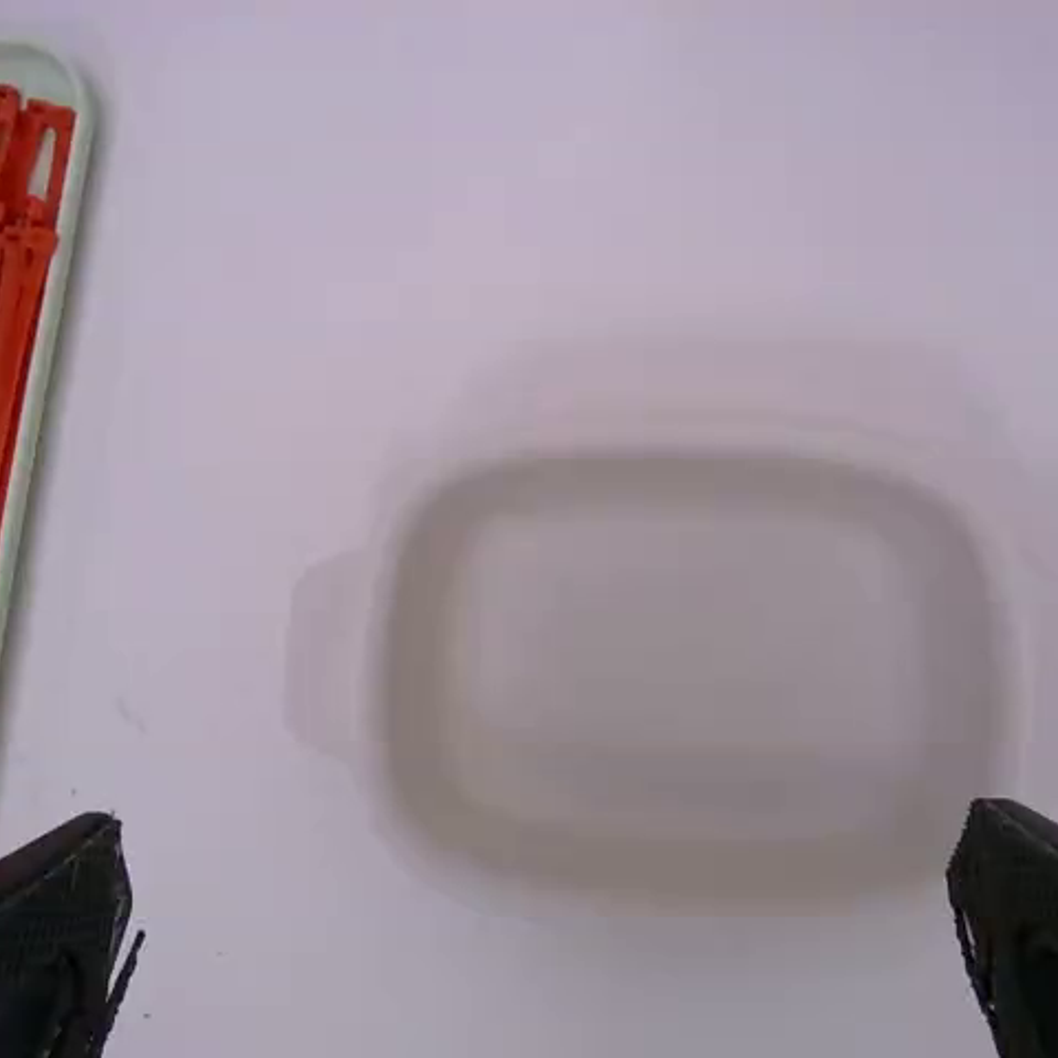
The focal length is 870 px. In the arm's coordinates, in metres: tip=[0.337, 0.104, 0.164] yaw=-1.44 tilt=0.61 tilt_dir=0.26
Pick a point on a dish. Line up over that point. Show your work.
Dish: pixel (527, 838)
Spot straight below the gripper: (601, 730)
Offset right in the picture ≈ -0.025 m
Offset up in the picture ≈ -0.036 m
Picture right, in the arm's axes = (cos(yaw), sin(yaw)) = (cos(-1.44), sin(-1.44)) = (0.130, -0.991)
Picture up, in the arm's axes = (-sin(yaw), cos(yaw)) = (0.991, 0.130)
Move = offset right · picture right + offset up · picture up = -0.025 · (0.130, -0.991) + (-0.036) · (0.991, 0.130) = (-0.039, 0.020) m
Target = tip + move = (0.337, 0.104) + (-0.039, 0.020) = (0.298, 0.124) m
Length of the move = √((-0.039)² + 0.020²) = 0.044 m
Lined up already (within 0.02 m)? 0.044 ≥ 0.02, so no
